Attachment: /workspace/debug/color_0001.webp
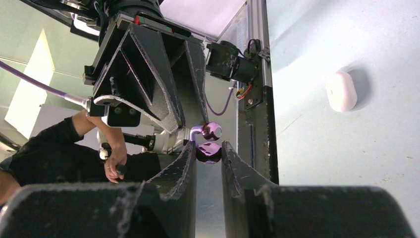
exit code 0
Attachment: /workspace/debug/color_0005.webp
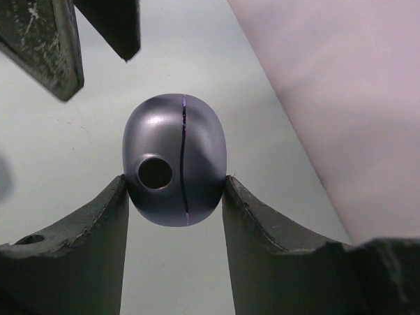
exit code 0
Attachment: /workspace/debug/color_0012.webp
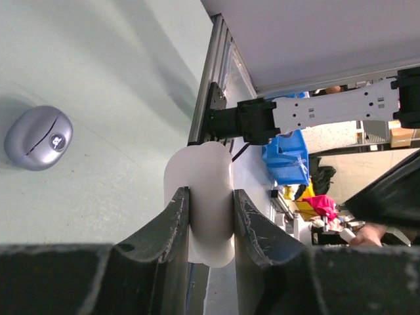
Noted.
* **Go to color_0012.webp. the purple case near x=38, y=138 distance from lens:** 24.7 cm
